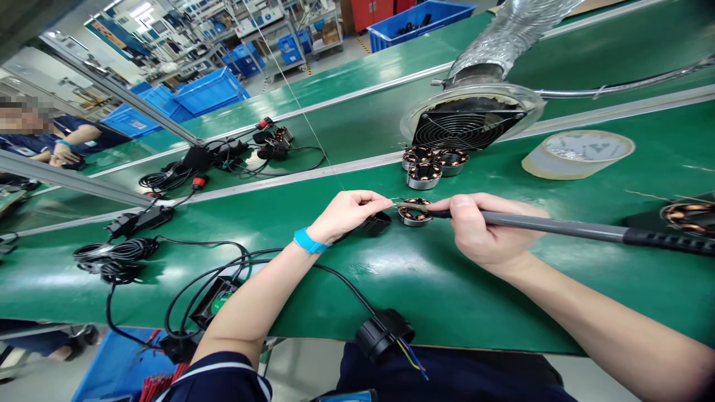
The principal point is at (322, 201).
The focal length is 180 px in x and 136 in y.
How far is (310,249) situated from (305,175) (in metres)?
0.291

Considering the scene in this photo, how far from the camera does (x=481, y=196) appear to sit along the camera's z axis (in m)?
0.159

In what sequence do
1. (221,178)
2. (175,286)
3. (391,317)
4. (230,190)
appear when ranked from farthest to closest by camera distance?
(221,178), (230,190), (175,286), (391,317)

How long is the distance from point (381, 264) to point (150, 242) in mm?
616

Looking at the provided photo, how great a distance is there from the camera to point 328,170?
448 millimetres

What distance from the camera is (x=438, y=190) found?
0.334 metres

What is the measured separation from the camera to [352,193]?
0.265 meters

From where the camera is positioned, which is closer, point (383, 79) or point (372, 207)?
point (372, 207)

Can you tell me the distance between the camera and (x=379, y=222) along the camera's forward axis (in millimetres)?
282

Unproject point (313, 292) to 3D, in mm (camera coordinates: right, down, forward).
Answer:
(-15, 207, 299)

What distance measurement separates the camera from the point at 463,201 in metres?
0.161

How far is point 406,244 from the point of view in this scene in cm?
29.6

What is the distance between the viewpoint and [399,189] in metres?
0.356

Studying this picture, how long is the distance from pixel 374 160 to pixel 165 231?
0.666 metres

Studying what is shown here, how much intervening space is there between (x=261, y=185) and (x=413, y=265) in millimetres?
439

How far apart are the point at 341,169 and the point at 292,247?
28.3cm

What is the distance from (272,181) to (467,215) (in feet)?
1.474

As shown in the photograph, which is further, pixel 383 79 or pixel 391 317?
pixel 383 79

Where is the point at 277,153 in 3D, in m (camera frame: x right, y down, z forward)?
(-0.130, -0.179, 0.503)

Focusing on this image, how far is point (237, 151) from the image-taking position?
633 mm

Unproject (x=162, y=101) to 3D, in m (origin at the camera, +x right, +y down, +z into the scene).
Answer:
(-1.139, -0.943, 1.245)

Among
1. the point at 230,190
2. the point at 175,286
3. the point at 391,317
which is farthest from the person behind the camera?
the point at 230,190
